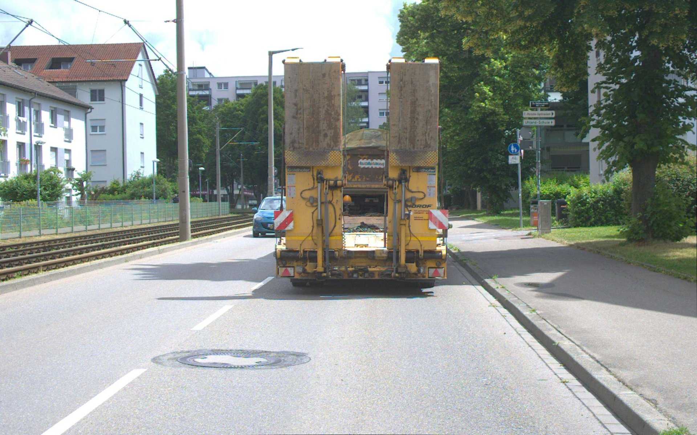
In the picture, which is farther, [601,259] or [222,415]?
[601,259]

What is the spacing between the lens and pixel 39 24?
40007 mm

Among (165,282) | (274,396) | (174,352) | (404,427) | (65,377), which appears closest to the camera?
(404,427)

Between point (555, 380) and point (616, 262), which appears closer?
point (555, 380)

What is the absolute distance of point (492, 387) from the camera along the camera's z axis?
999 cm

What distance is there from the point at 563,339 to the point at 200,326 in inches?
164

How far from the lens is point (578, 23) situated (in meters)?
29.6

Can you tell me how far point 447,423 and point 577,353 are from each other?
9.85 feet

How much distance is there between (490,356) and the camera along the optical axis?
11608 millimetres

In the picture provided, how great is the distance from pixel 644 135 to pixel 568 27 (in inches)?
156

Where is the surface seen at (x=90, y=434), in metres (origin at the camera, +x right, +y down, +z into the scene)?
(-1.59, 1.37, 7.77)

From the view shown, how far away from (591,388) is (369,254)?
8.31 metres

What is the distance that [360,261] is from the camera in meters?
18.2

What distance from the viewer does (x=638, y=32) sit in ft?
88.5

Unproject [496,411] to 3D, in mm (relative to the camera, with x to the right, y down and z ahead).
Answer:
(1053, 1379, 8703)

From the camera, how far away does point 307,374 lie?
10.4 meters

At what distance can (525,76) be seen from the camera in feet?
223

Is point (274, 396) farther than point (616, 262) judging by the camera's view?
No

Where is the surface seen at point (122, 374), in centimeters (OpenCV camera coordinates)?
(-187, 134, 1040)

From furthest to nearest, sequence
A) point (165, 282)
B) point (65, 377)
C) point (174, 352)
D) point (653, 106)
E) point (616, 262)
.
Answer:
point (653, 106) > point (616, 262) > point (165, 282) > point (174, 352) > point (65, 377)

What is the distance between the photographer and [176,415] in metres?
8.55

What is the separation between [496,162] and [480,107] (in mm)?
3229

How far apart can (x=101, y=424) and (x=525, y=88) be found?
223ft
